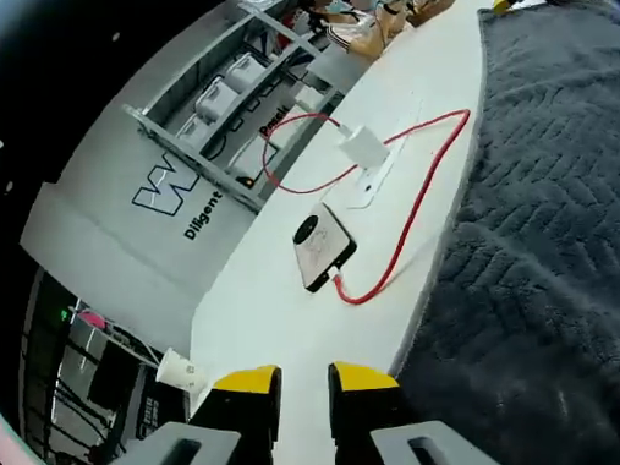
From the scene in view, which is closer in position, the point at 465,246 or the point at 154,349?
the point at 465,246

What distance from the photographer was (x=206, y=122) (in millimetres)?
1883

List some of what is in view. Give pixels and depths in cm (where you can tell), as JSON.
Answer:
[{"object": "white table", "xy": [272, 313], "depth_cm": 34.7}, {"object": "phone", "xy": [323, 250], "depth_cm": 31.7}, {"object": "white charger", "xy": [363, 148], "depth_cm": 34.4}, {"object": "red cable", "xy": [423, 191]}, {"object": "dark grey towel", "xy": [565, 203]}]

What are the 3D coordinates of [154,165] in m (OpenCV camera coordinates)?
(-1.475, -0.666, 2.099)

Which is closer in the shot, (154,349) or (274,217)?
(274,217)

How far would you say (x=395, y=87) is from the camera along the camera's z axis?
0.513 metres

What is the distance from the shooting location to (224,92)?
68.54 inches

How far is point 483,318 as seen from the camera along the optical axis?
0.117 m

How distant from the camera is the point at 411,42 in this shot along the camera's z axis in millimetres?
706

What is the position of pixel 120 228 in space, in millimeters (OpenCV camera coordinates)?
(-1784, -74, 1965)

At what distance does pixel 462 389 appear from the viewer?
100 mm

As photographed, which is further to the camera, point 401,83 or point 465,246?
point 401,83

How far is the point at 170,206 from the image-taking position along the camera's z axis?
7.171ft

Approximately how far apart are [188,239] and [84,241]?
105.5cm

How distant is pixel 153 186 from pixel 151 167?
0.198 m

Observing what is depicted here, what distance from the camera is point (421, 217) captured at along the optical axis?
0.223m

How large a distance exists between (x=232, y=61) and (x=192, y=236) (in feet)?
6.396

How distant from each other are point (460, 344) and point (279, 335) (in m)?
0.223
